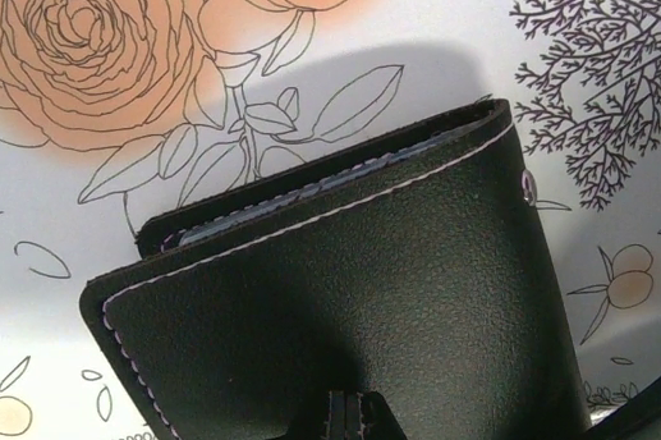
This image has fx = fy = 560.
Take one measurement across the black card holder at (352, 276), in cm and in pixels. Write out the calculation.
Real size ≈ 8.2 cm
Opposite edges: (152, 428), (558, 293)
Size in the image = √((558 − 152)² + (428 − 293)²) = 428 px
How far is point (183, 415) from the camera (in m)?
0.099
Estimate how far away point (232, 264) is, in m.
0.092
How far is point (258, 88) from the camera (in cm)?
10.0
